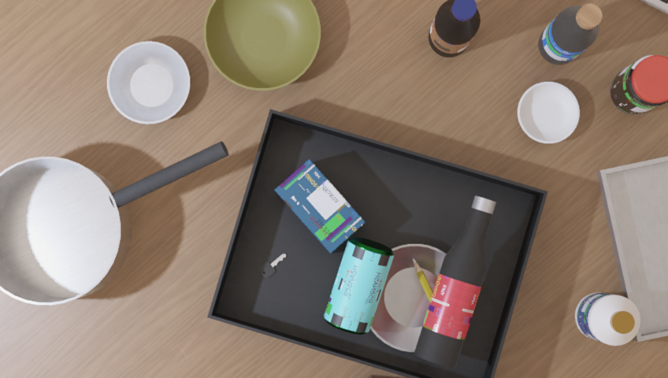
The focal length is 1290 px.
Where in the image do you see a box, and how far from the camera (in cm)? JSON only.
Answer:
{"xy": [320, 205], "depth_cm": 177.9}

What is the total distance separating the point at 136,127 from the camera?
1862 millimetres

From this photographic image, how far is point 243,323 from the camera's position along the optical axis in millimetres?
1802

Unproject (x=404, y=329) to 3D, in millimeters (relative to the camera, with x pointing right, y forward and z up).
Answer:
(100, 1838, -200)

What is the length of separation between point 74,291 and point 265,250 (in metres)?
0.28

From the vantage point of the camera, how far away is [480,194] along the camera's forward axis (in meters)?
1.85

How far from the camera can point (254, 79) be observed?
1847 millimetres

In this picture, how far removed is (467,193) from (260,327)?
1.156 feet

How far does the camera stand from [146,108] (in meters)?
1.86

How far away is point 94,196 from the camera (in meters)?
1.85

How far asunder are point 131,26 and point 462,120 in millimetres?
495

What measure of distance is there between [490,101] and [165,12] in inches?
19.16

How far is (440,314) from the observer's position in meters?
1.74

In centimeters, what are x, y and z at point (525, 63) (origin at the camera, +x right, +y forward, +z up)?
(27.6, 186.5, 18.1)

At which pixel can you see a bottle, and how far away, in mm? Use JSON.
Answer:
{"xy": [569, 34], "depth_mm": 1699}

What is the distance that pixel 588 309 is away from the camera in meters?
1.76
